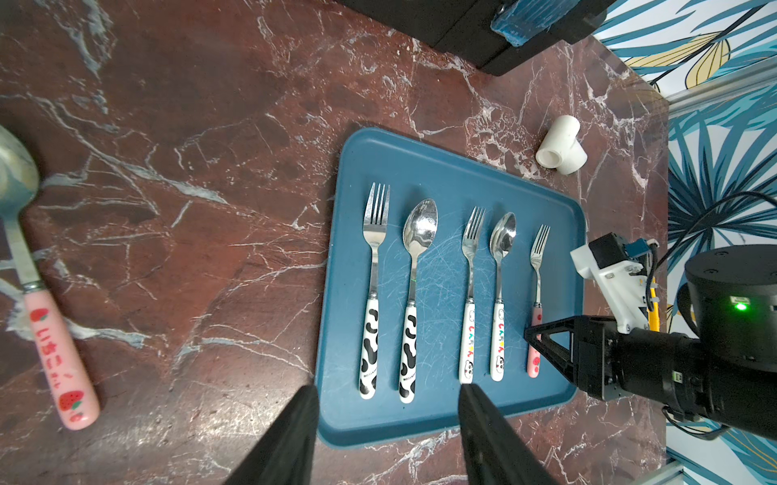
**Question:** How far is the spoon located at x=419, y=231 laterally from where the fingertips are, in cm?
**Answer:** 3.0 cm to the right

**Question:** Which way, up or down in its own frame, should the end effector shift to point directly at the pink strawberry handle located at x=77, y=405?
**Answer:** down

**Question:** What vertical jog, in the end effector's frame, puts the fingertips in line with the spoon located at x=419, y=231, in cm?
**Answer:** 2.2 cm down

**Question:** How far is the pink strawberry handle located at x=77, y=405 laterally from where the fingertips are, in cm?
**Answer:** 18.5 cm to the left

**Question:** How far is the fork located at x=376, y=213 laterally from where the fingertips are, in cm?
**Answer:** 1.1 cm to the left

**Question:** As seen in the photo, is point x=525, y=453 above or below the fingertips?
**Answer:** below

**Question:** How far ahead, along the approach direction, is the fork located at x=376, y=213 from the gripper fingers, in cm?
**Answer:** 17.7 cm

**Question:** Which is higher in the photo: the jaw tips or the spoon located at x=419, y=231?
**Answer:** the spoon located at x=419, y=231

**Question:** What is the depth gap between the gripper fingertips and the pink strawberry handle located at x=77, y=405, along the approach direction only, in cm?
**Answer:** 4.1 cm

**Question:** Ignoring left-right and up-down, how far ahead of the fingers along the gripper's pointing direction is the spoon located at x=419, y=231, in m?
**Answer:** 0.175 m

